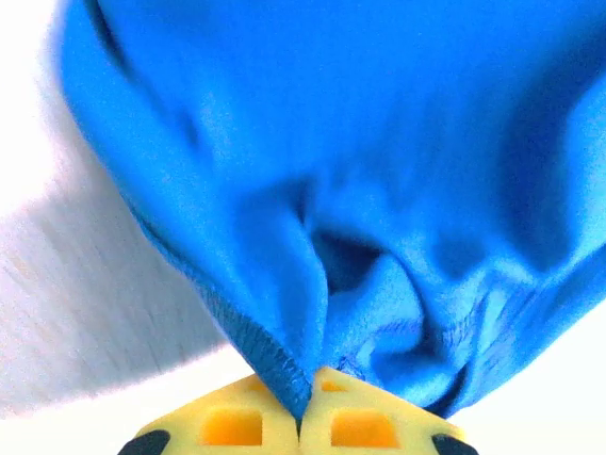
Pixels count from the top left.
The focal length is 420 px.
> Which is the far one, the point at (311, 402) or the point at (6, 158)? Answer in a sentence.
The point at (6, 158) is the more distant one.
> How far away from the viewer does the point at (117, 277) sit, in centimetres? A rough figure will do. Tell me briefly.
Looks like 18 cm.
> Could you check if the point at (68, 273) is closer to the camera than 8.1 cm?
nope
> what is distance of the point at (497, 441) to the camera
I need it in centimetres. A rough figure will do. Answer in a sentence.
I'd say 28 cm.
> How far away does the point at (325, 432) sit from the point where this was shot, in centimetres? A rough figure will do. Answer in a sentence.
It's roughly 6 cm from the lens.
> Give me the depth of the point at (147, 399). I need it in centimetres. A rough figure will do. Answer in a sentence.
I'd estimate 18 cm.
